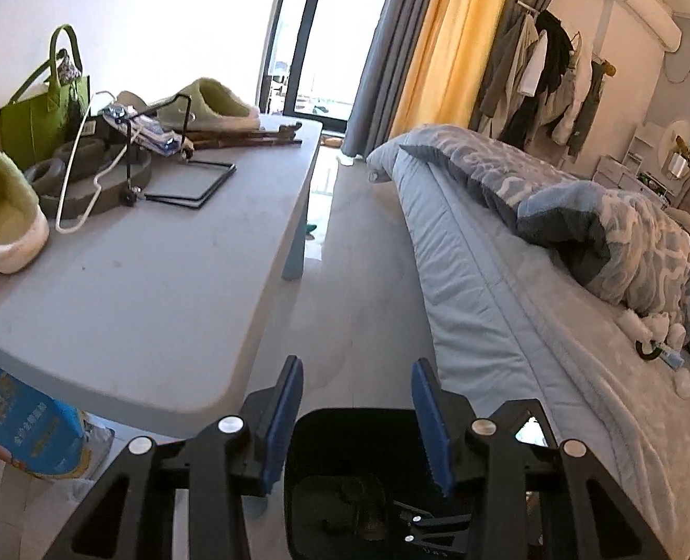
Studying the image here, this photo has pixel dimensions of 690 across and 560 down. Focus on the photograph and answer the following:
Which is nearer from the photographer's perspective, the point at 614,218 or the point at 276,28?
the point at 614,218

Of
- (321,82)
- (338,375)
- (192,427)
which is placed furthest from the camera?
(321,82)

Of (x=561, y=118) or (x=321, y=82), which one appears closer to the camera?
(x=561, y=118)

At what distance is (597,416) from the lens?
0.780 feet

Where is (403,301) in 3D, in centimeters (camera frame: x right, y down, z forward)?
(18.1, 6.7, 97.6)

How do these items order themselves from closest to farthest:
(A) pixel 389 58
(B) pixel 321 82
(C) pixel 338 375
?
1. (C) pixel 338 375
2. (A) pixel 389 58
3. (B) pixel 321 82

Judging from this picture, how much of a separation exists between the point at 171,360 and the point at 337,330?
666 mm

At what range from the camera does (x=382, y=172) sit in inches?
53.51

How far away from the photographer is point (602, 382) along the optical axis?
250 mm

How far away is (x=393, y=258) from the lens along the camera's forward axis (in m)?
1.143

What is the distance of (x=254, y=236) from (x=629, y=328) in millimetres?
540

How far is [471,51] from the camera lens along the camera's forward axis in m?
1.381

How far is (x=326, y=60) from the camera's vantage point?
1.821 metres

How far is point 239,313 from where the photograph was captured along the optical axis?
0.231 m

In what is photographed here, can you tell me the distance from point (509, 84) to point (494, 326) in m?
1.636

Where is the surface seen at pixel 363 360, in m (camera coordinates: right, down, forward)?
(0.045, 0.201, 0.779)

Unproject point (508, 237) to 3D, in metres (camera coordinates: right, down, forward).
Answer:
(0.286, -0.075, 0.504)

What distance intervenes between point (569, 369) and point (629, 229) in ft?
0.798

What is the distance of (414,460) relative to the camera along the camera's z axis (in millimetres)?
451

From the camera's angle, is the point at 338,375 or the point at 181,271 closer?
the point at 181,271

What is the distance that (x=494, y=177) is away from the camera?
0.552m

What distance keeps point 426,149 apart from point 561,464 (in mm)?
866

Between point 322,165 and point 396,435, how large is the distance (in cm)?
155.9
